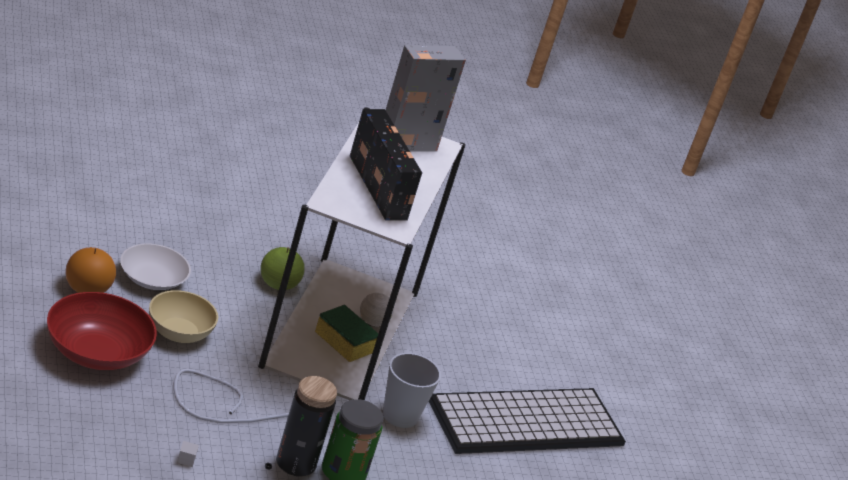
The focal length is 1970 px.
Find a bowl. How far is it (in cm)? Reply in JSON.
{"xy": [183, 316], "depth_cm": 313.8}
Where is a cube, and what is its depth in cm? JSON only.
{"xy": [187, 453], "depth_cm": 285.3}
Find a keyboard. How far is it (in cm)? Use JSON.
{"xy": [525, 420], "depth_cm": 313.6}
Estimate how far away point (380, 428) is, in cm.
288.7
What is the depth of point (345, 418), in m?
2.86
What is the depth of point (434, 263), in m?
3.46
